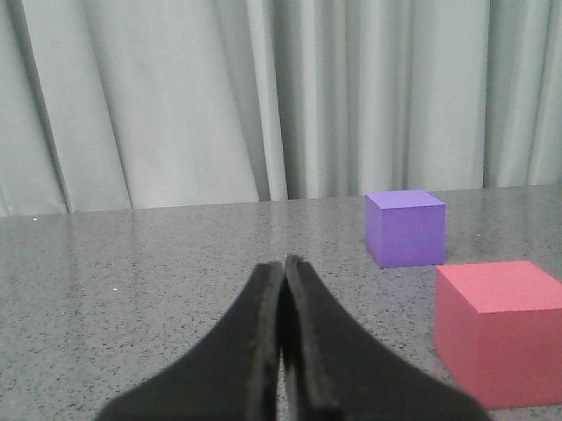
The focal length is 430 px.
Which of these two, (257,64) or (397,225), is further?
(257,64)

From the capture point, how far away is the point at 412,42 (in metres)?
0.65

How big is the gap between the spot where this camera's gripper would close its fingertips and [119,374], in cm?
21.8

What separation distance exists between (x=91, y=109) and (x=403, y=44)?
46.6 centimetres

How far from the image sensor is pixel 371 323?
326mm

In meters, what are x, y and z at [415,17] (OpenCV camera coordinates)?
(0.196, -0.255, 0.638)

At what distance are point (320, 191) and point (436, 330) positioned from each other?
0.41 m

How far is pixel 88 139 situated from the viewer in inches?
25.18

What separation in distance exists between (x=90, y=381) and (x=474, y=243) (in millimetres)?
384

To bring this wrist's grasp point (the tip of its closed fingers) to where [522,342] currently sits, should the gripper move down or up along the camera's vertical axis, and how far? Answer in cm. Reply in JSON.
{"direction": "down", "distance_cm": 4.5}

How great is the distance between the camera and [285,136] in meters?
0.68

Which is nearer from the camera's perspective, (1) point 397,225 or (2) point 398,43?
(1) point 397,225

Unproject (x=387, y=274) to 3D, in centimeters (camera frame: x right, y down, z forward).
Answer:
(9.9, 7.6, 40.4)

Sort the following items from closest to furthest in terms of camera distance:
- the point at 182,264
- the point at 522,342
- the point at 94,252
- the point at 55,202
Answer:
the point at 522,342
the point at 182,264
the point at 94,252
the point at 55,202

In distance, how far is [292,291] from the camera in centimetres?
9.5

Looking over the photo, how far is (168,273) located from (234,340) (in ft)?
1.25

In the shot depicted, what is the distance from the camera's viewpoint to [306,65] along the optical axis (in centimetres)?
63.0

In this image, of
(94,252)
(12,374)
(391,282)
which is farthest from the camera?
(94,252)

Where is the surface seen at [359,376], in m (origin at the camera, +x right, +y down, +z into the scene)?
(0.011, 0.026, 0.061)

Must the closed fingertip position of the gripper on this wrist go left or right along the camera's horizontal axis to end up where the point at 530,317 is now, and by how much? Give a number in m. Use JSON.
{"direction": "right", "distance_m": 0.129}

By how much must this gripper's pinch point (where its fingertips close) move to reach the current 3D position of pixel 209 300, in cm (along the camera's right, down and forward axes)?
(-6.2, 6.0, 25.9)

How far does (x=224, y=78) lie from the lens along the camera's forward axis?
0.63m

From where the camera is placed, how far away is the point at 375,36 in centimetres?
61.8

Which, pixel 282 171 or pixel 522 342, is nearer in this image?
pixel 522 342

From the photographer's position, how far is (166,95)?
63.7 cm

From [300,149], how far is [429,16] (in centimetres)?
26.5

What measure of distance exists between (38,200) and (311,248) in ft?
1.49
